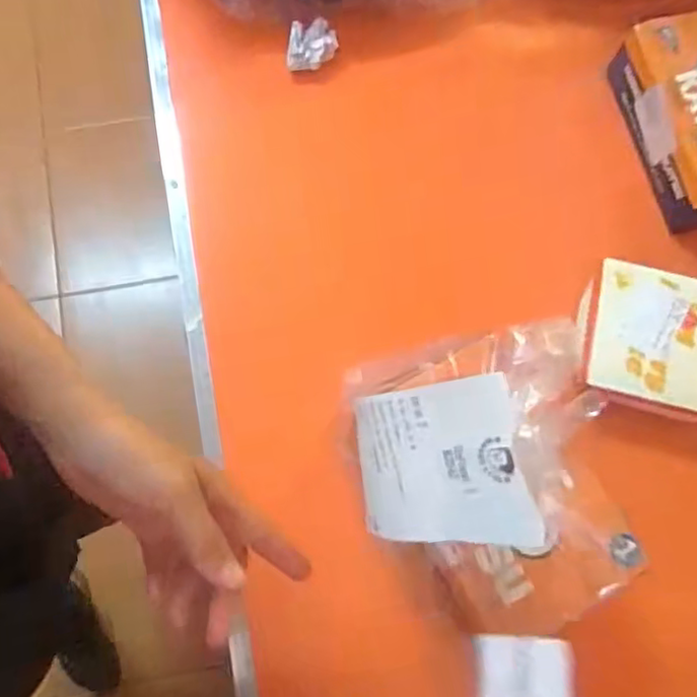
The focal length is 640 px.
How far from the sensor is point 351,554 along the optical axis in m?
0.61

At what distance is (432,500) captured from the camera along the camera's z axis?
0.32 metres

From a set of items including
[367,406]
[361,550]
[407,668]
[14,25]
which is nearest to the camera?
[367,406]

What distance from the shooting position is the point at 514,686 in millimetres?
311

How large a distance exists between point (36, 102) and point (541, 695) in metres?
2.01

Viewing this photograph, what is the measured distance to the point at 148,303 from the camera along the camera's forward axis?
1421mm

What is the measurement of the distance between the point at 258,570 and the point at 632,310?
0.40 m

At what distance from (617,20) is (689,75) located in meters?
0.11

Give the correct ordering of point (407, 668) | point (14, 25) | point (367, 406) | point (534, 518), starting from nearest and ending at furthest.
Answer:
point (534, 518) < point (367, 406) < point (407, 668) < point (14, 25)

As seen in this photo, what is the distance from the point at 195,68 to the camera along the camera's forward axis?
0.61m

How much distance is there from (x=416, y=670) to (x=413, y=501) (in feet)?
0.95

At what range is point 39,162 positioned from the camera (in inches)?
72.20

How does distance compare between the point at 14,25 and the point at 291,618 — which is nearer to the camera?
the point at 291,618

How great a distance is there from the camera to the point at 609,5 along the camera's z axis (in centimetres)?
63.7

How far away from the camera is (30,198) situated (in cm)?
181.9

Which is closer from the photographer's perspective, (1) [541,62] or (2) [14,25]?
(1) [541,62]

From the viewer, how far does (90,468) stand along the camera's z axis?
0.30 metres

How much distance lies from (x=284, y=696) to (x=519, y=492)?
14.94 inches

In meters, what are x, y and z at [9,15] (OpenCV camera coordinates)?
(-0.916, -0.888, 1.688)

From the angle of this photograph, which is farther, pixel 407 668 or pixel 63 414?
pixel 407 668

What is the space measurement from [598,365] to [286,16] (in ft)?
1.36

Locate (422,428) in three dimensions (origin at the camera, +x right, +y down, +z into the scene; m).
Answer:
(0.035, 0.041, 0.321)

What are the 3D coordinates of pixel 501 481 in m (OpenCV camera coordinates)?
(0.068, 0.061, 0.296)
